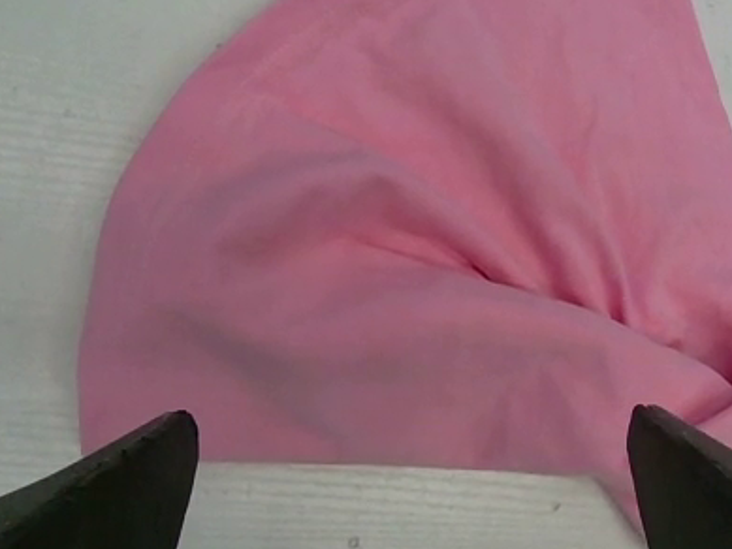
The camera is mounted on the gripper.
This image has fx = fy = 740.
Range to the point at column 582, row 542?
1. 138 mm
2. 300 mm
2
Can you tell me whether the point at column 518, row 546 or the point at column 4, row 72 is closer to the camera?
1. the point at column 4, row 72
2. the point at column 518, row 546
1
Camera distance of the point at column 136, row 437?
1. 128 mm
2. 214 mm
1
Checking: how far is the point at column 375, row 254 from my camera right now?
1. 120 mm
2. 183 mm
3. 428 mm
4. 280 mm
4
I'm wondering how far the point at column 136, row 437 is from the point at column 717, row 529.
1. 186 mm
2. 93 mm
2
